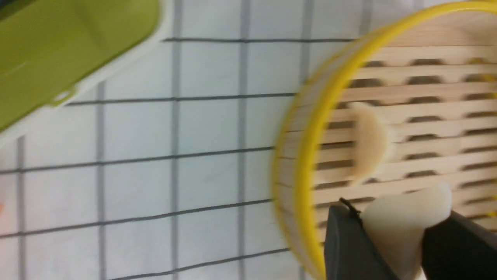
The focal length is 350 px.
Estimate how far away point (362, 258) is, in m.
0.087
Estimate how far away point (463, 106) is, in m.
0.265
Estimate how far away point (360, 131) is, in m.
0.238
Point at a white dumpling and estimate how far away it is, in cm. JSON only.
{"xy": [375, 145], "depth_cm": 23.0}
